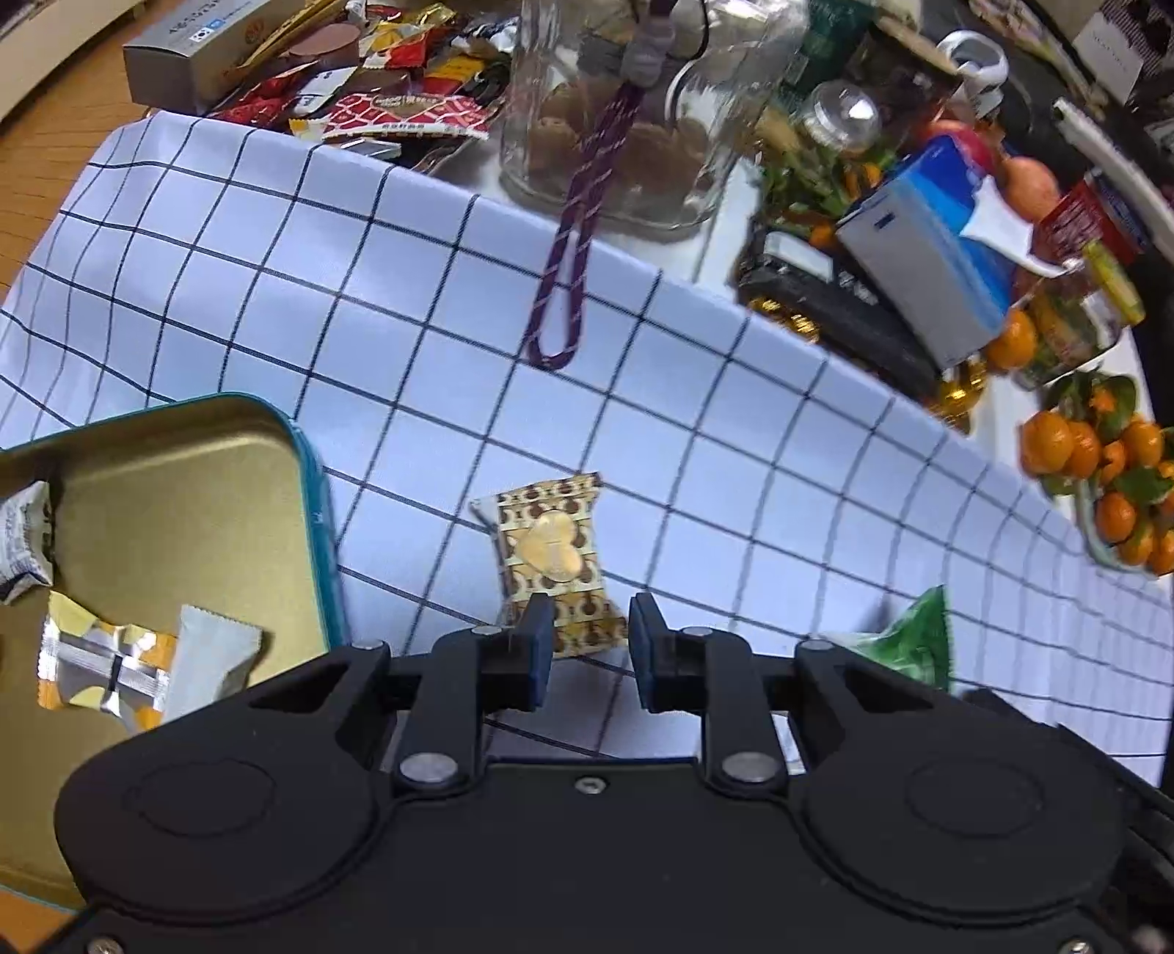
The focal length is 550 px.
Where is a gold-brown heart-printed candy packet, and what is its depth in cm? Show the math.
Location: (540, 521)
Edge pixels: (534, 483), (568, 656)
Apparent size = √((568 − 534)² + (656 − 483)²) = 176 px
True size ≈ 6.7 cm
Depth = focal length × true size / apparent size = 550 × 6.7 / 176 = 20.9 cm
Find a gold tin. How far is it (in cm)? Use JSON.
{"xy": [202, 501], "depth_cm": 19.1}
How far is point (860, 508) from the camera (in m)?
0.25
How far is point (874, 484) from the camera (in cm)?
24.7
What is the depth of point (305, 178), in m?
0.19
